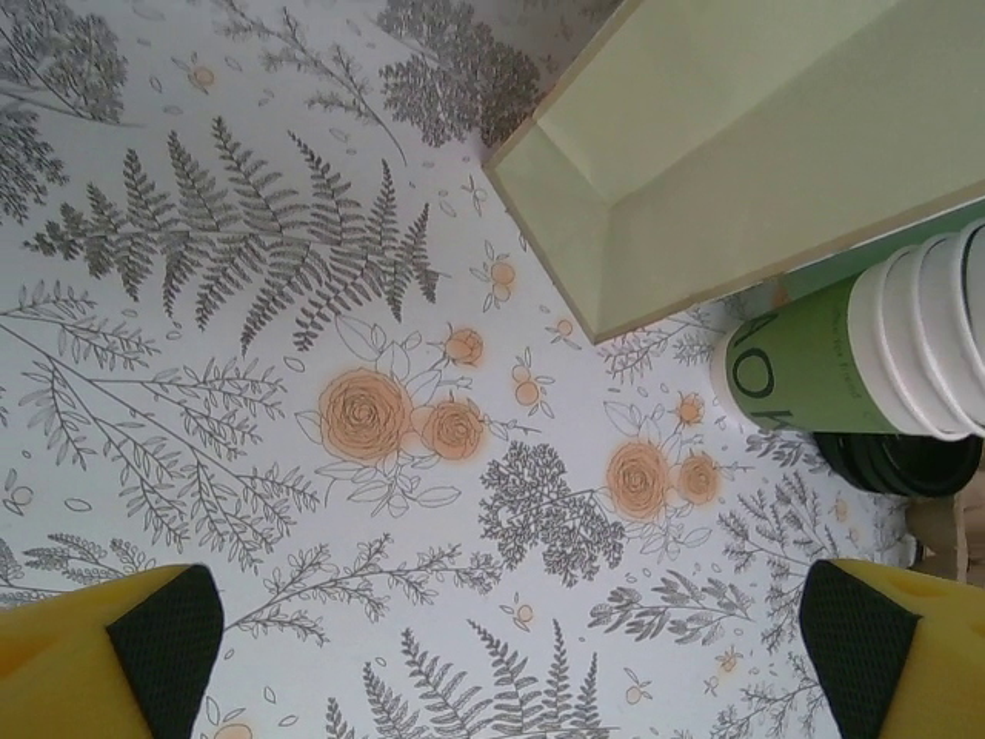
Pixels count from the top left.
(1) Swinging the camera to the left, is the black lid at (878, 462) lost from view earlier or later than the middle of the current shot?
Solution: earlier
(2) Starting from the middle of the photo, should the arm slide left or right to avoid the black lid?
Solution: left
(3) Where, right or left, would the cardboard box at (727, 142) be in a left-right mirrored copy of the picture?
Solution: left
